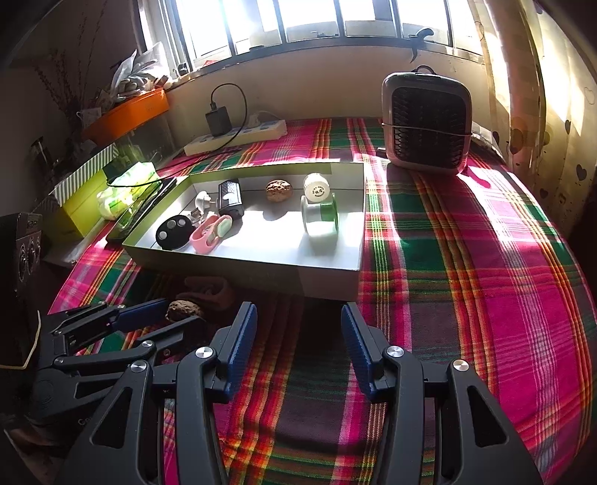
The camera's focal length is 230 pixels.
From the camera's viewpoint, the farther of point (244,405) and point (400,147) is point (400,147).
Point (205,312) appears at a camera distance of 16.5 cm.
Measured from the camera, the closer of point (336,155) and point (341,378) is point (341,378).
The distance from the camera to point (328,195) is 23.8 cm.
